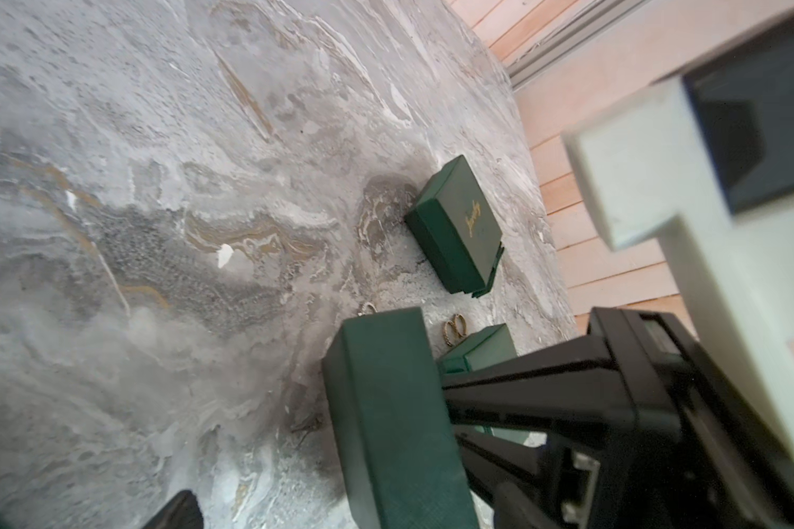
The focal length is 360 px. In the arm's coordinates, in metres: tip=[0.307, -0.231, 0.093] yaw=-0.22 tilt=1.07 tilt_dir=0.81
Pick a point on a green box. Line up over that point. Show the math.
Green box: at (450, 217)
Going straight down, the gripper lands at: (219, 484)
Gap right in the picture ≈ 0.142 m
Gap up in the picture ≈ 0.167 m
Picture right, in the arm's axes = (cos(yaw), sin(yaw)) = (cos(-0.22), sin(-0.22)) = (0.976, -0.218)
Picture up, in the arm's axes = (-sin(yaw), cos(yaw)) = (0.218, 0.976)
Move = gap right × picture right + gap up × picture up = 0.142 × (0.976, -0.218) + 0.167 × (0.218, 0.976) = (0.175, 0.132) m
New position = tip + move = (0.307, -0.231) + (0.175, 0.132) = (0.482, -0.099) m
Distance to move = √(0.175² + 0.132²) = 0.219 m
Lined up before moving (within 0.02 m)? 0.219 ≥ 0.02, so no
